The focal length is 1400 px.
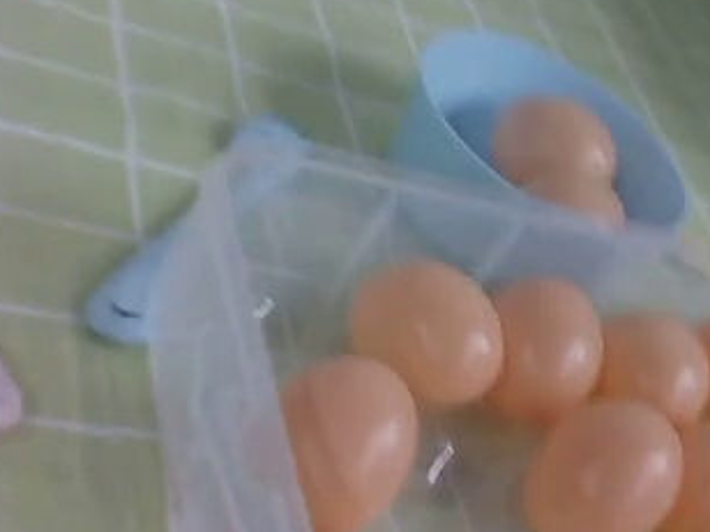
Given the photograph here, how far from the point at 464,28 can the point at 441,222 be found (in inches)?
8.94

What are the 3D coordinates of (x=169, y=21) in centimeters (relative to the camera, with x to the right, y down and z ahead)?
(-6.4, -8.5, 49.0)

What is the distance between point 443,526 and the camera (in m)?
0.366

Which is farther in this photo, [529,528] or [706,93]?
[706,93]

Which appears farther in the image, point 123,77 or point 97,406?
point 123,77

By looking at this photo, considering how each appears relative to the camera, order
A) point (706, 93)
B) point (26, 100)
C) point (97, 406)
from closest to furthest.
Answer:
point (97, 406) < point (26, 100) < point (706, 93)

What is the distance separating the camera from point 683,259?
1.390 feet

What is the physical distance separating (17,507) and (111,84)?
6.67 inches

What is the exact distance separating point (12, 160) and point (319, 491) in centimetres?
14.0

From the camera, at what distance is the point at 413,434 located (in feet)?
1.174

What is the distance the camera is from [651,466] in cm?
36.7

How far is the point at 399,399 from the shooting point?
13.96 inches

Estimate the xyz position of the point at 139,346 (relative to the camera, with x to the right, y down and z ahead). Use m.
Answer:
(-0.057, 0.021, 0.372)

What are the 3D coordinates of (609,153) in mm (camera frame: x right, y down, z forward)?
(93, -41, 509)

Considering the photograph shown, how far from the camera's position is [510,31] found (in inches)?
24.50

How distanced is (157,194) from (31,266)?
5.6cm

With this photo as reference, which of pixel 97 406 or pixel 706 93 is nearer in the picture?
pixel 97 406

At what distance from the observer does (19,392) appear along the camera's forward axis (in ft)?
1.123

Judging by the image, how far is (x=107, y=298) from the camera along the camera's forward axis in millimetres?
373

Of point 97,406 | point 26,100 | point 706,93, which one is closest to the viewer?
point 97,406

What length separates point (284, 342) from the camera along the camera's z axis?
0.391 metres

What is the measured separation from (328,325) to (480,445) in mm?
55

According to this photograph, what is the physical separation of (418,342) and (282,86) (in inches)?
6.02
